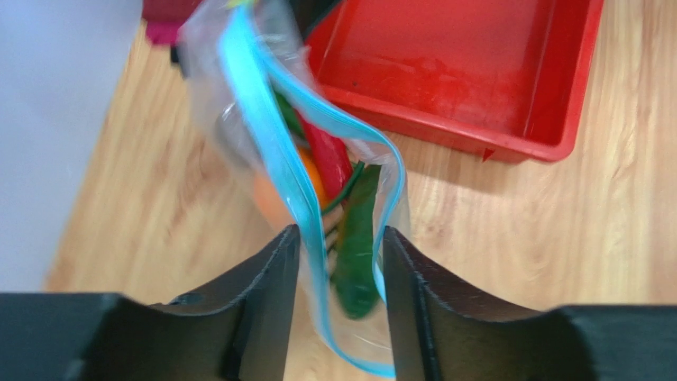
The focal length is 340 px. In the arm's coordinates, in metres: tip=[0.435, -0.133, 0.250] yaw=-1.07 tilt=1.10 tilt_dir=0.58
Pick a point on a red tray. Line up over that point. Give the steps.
Red tray: pixel (459, 72)
Going straight down, the gripper lands at: (373, 258)
Error right in the image: about 0.106 m
Error up in the image: about 0.223 m
Image right, in the arm's axes = (cos(yaw), sin(yaw)) = (cos(-1.07), sin(-1.07)) = (0.480, -0.877)
Image up, in the arm's axes = (-sin(yaw), cos(yaw)) = (0.877, 0.480)
Move = error right * image right + error up * image up = 0.106 * (0.480, -0.877) + 0.223 * (0.877, 0.480) = (0.246, 0.014) m
Goal = tip + move = (0.435, -0.133) + (0.246, 0.014) = (0.681, -0.119) m
Distance to move = sqrt(0.246^2 + 0.014^2) = 0.246 m
Lined up before the move (within 0.02 m)? 0.246 >= 0.02, so no
